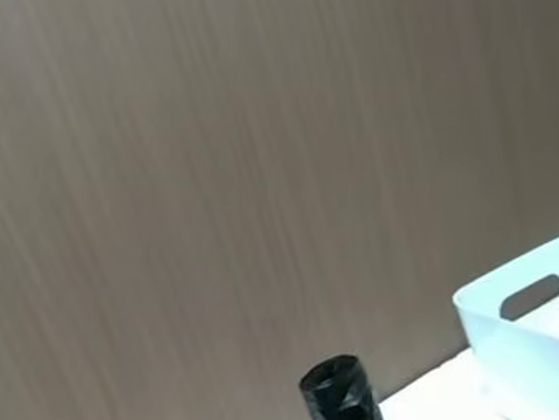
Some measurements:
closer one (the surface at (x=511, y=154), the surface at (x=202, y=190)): the surface at (x=202, y=190)
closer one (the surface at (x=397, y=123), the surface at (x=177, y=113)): the surface at (x=177, y=113)
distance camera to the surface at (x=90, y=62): 20 inches
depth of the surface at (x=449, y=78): 26 inches
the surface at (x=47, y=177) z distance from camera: 20 inches
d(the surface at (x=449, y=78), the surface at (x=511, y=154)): 5 inches
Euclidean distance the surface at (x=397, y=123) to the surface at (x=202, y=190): 8 inches
